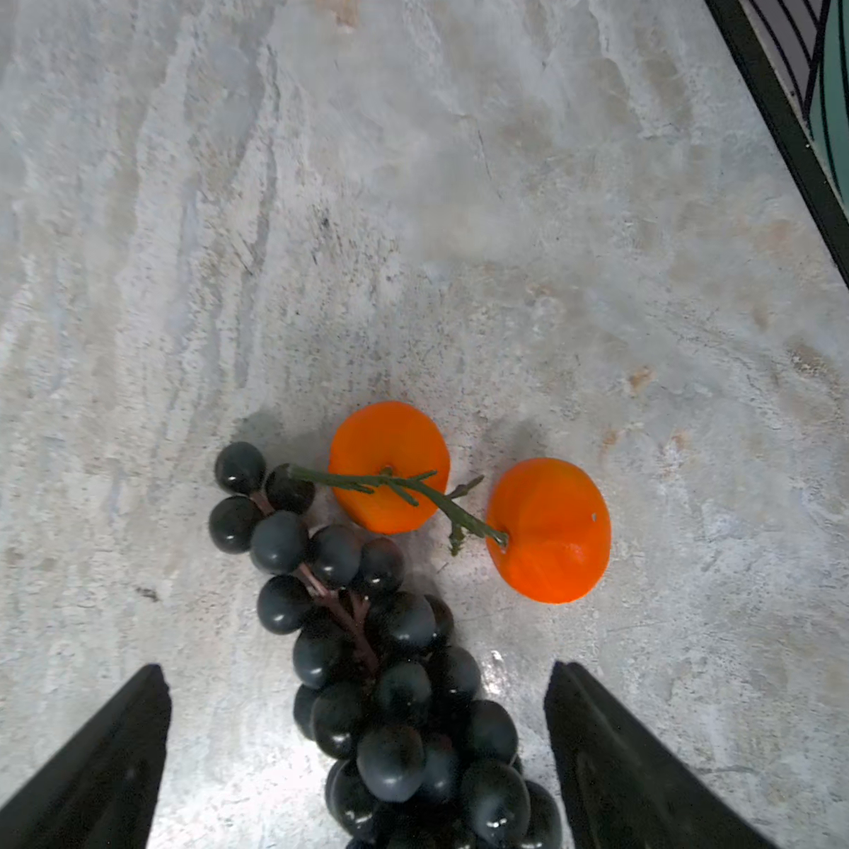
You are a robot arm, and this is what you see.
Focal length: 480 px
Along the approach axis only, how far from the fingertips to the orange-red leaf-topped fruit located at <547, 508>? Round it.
6 cm
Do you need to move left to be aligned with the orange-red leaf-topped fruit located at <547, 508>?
nope
